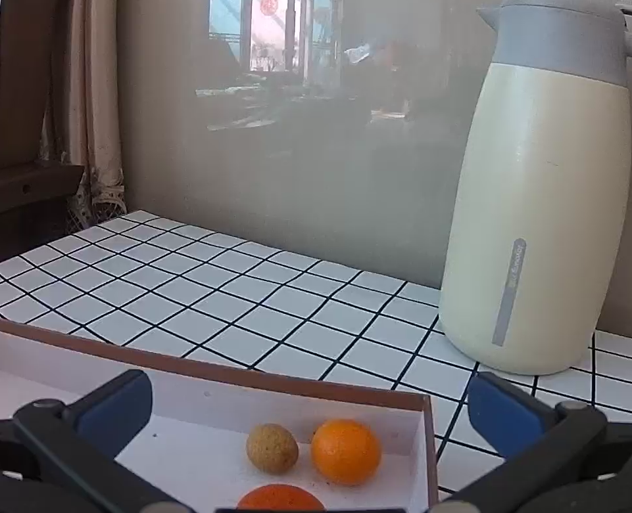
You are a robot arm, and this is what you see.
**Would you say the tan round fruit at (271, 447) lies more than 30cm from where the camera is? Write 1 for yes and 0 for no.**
0

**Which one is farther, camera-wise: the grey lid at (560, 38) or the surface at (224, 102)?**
surface at (224, 102)

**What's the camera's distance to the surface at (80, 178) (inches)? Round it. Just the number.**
25

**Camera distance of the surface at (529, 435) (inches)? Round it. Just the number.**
4

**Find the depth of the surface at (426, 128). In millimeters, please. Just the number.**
459

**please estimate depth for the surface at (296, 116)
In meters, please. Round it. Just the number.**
0.53

